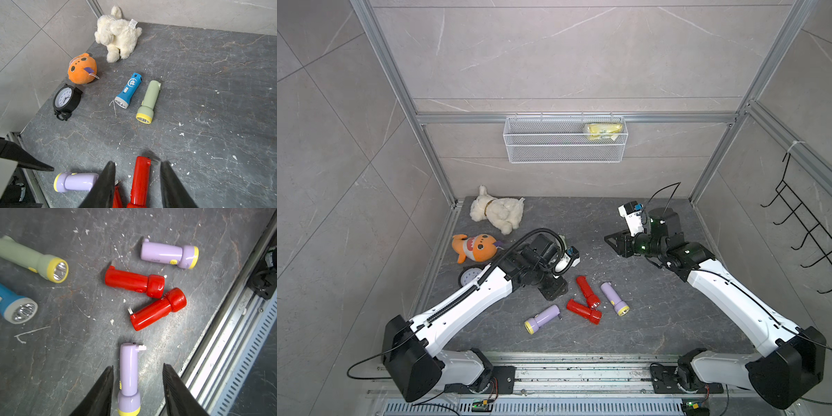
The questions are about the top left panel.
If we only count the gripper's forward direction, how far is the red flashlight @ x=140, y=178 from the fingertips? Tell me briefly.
To be level with the red flashlight @ x=140, y=178, the gripper must still advance 4.6 in.
